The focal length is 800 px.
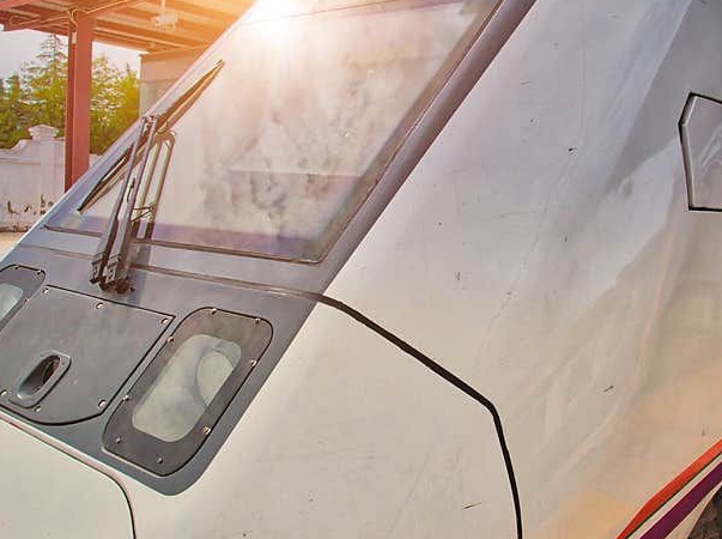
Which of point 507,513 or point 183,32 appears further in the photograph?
point 183,32

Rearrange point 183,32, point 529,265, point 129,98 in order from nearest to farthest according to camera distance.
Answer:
point 529,265 < point 183,32 < point 129,98

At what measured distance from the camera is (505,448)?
165 cm

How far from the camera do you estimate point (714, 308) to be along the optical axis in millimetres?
2460

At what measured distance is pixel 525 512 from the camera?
5.53 ft

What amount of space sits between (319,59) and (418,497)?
1.28 meters

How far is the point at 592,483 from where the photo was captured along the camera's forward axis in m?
1.87

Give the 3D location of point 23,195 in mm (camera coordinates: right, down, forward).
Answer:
(-7393, -1606, 17753)

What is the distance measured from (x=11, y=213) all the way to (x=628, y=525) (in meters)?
17.6

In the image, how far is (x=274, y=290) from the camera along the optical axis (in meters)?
1.71

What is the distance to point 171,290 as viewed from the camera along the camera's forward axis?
1.92 meters

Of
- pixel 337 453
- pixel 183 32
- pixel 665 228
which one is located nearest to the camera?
pixel 337 453

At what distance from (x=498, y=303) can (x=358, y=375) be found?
372 millimetres

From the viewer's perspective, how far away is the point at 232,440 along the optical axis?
4.78ft

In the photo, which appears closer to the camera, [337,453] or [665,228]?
[337,453]

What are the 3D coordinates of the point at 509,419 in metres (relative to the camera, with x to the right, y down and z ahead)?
(0.31, 0.32, 1.67)

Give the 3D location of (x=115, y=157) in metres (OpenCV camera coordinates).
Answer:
(-0.82, -0.37, 2.69)

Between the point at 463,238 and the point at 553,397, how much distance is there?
0.40 meters

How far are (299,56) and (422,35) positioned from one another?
1.37 feet

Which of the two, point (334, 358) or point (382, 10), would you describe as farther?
point (382, 10)

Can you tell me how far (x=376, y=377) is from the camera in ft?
5.08

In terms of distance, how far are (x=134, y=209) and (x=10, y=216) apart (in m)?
16.9

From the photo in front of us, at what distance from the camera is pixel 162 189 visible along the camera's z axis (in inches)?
90.0
